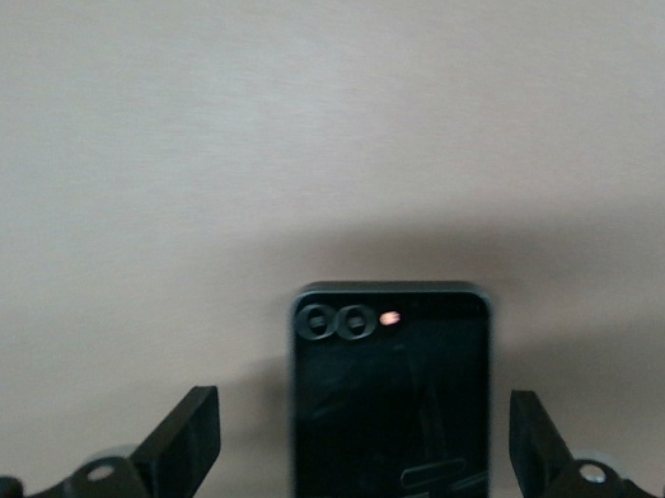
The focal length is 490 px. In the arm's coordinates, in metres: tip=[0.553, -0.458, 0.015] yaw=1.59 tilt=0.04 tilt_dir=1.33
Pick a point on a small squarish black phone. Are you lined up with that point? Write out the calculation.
Small squarish black phone: pixel (390, 412)
Where the gripper would land: (366, 399)
Error right in the image ~ 0.008 m
Error up in the image ~ -0.005 m
Image right, in the arm's axes = (cos(yaw), sin(yaw)) = (cos(1.59), sin(1.59)) = (-0.019, 1.000)
Image up, in the arm's axes = (-sin(yaw), cos(yaw)) = (-1.000, -0.019)
Move = error right * image right + error up * image up = 0.008 * (-0.019, 1.000) + (-0.005) * (-1.000, -0.019) = (0.005, 0.008) m
Goal = tip + move = (0.553, -0.458) + (0.005, 0.008) = (0.558, -0.450) m
Length of the move = sqrt(0.005**2 + 0.008**2) = 0.009 m
Lined up (within 0.02 m)? 0.009 < 0.02, so yes
